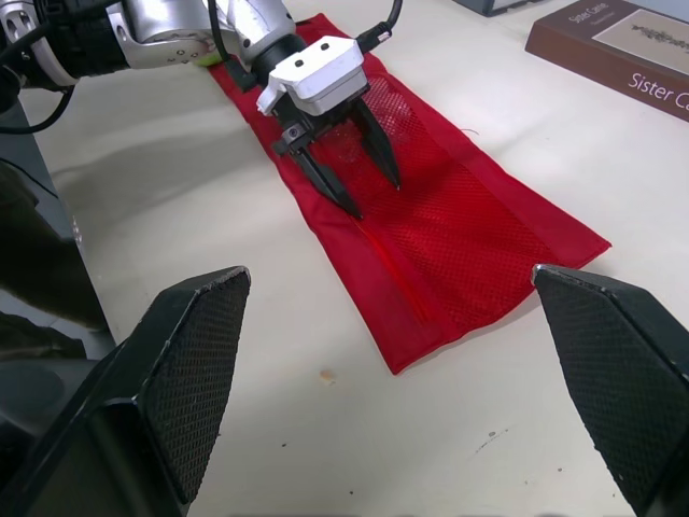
Between the spot at pixel (341, 63) and the spot at pixel (227, 151), the more distant from the lens is the spot at pixel (227, 151).
From the camera, the spot at pixel (562, 25) is more distant than the spot at pixel (457, 494) by 0.264 meters.
Looking through the camera, the spot at pixel (336, 287) is about 0.297 meters away.
Straight-line distance, the spot at pixel (562, 25) to the spot at pixel (341, 63): 0.371 meters.
The range from the camera to the spot at pixel (641, 455) is 0.065 meters.
The spot at pixel (565, 276) has a depth from the camera of 0.089 meters.
The direct distance between the spot at pixel (457, 494) and the spot at pixel (227, 151) works out to 0.329 meters.
